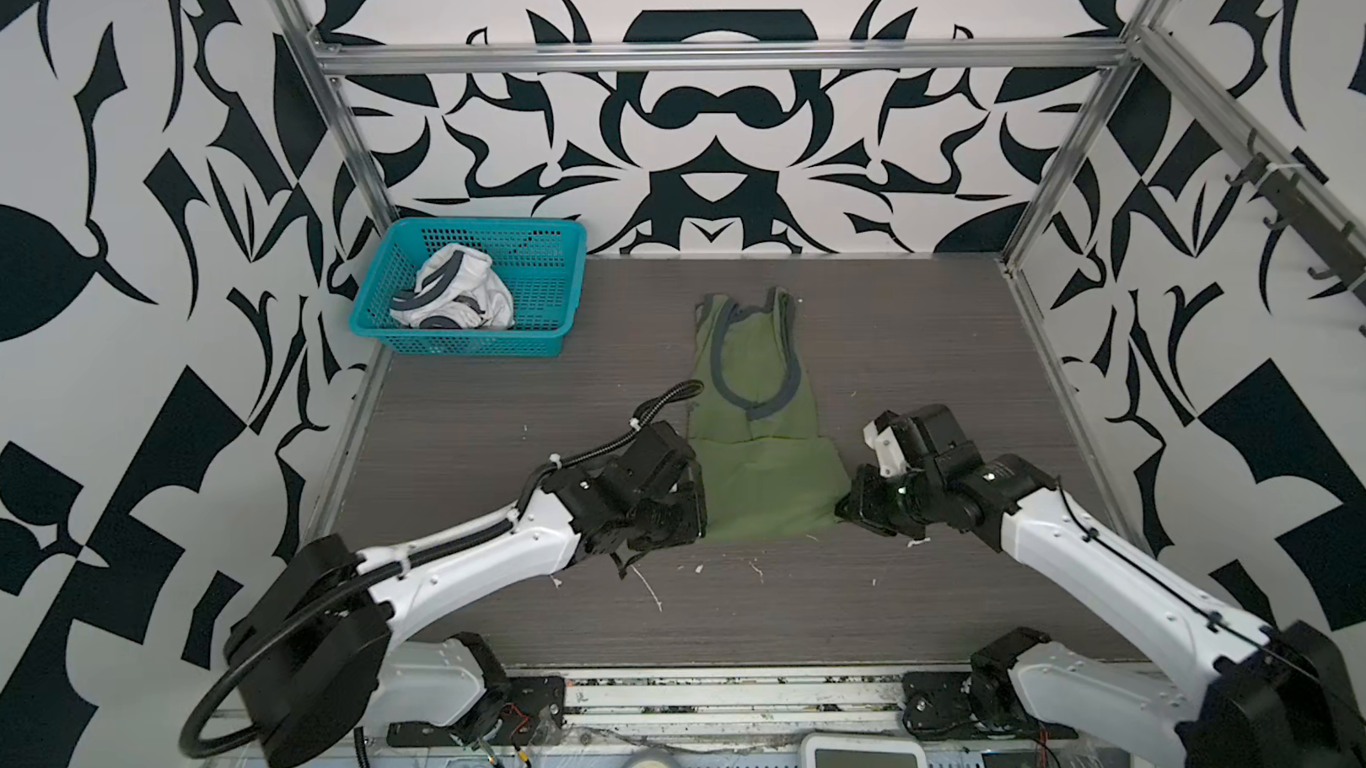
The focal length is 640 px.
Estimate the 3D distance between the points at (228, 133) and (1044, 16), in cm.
111.5
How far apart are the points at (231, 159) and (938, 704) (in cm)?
109.0
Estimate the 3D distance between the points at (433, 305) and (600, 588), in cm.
49.4
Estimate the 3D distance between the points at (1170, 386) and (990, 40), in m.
0.558
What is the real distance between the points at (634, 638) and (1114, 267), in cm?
90.1
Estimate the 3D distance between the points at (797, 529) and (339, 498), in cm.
67.3
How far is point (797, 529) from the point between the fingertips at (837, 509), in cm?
5.9
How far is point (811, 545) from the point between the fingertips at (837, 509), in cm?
9.1
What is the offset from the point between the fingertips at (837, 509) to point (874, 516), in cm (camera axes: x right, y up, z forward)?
1.8, 2.3, -10.3
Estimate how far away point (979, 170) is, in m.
1.140
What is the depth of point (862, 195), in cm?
118.3
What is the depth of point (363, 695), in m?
0.449
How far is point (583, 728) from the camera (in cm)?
73.9
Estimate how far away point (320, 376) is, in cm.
101.3
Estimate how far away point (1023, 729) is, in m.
0.685
